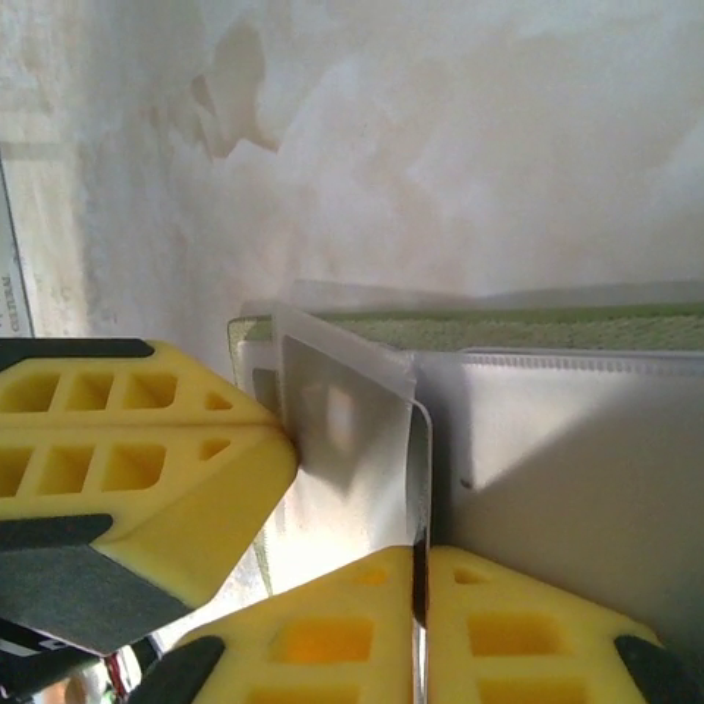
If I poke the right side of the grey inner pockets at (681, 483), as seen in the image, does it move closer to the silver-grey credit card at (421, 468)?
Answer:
yes
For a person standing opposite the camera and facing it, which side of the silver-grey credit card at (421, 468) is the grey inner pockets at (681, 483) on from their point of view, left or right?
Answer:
left
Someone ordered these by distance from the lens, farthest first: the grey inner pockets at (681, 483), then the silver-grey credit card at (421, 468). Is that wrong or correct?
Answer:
wrong
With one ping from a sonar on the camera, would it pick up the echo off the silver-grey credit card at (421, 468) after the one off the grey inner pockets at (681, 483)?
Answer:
yes
